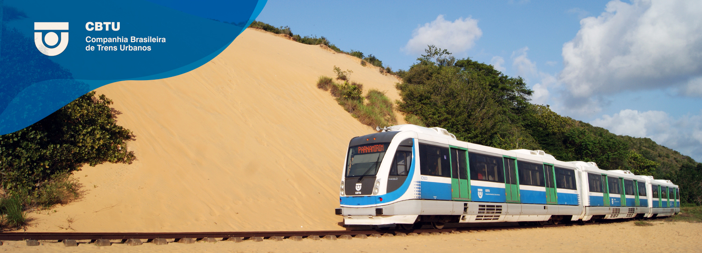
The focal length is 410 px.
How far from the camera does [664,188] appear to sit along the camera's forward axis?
2866cm

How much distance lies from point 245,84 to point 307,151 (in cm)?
667

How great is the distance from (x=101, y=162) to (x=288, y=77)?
17390mm

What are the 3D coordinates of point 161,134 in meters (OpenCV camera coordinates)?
(-7.02, 0.30, 15.34)

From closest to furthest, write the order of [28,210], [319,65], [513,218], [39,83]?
[28,210], [39,83], [513,218], [319,65]

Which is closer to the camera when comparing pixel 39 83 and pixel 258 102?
pixel 39 83

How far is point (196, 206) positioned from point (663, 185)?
3084 cm

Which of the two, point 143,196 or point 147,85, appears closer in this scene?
point 143,196

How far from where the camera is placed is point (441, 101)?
101 ft

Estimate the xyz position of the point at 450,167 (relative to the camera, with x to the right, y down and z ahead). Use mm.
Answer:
(3121, 1270, 12992)

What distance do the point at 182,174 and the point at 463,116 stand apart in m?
20.5

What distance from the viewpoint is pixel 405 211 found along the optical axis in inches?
449

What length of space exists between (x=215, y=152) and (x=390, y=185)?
7826mm

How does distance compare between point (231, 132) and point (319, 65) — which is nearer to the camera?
point (231, 132)

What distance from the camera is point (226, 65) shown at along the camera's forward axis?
25047mm

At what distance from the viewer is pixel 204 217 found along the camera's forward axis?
39.8ft

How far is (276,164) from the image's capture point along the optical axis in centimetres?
1723

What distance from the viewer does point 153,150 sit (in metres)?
14.3

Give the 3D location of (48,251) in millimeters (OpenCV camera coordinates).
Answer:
(-5268, 2175, 7219)

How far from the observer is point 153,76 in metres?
19.2

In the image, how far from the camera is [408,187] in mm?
11508

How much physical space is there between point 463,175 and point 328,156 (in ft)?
28.1

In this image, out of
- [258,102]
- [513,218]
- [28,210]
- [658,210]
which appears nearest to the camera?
[28,210]
